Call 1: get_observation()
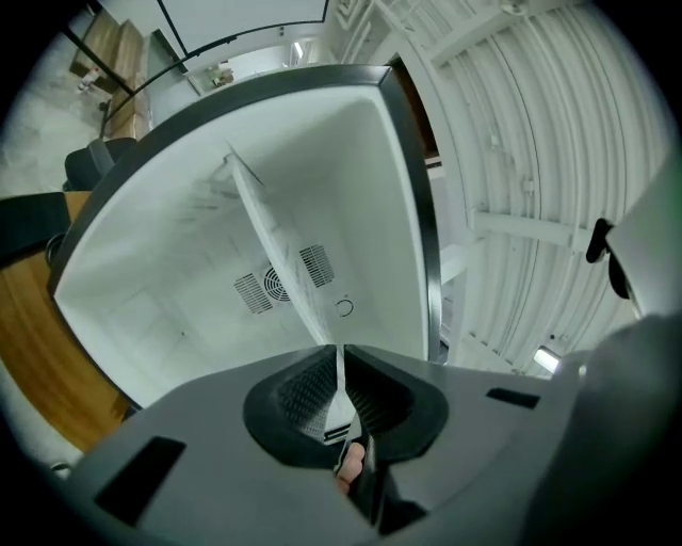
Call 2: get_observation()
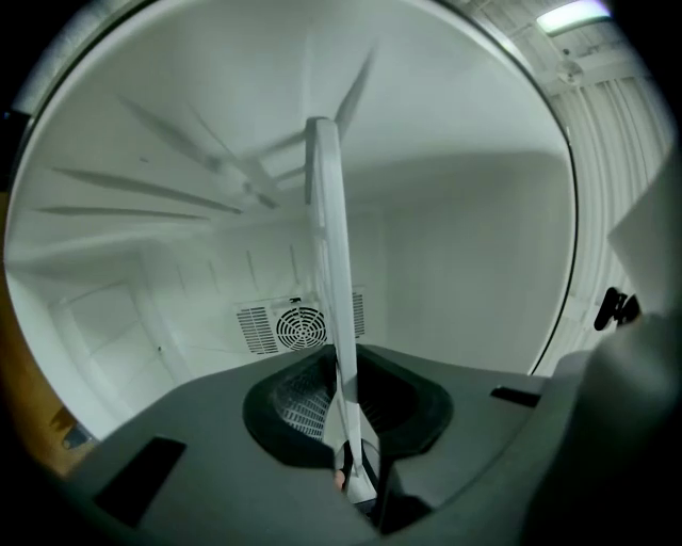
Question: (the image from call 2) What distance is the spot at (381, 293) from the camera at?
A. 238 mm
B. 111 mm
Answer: A

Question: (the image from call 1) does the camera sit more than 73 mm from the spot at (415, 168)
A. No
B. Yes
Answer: B

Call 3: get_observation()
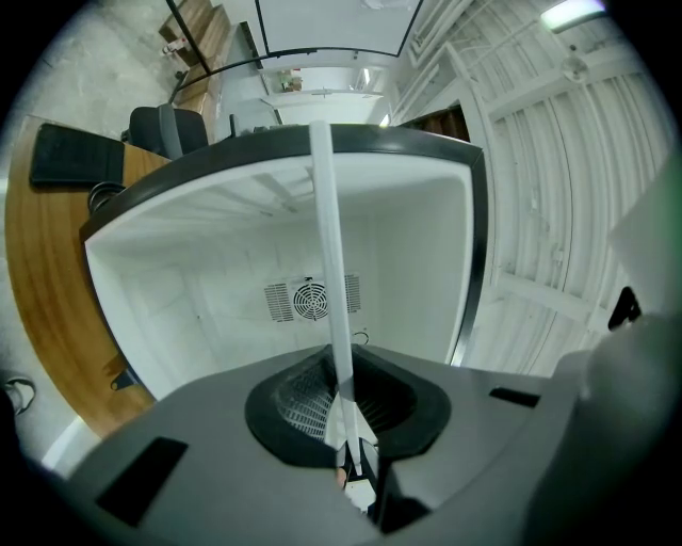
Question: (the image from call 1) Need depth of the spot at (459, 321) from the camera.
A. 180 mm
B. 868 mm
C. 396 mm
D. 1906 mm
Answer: D

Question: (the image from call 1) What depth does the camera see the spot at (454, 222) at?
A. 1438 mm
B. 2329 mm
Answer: A

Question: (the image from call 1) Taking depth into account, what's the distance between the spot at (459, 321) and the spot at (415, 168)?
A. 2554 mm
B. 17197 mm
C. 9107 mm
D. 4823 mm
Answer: A

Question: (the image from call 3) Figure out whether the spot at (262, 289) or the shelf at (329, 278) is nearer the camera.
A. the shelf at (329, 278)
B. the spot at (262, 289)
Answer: A

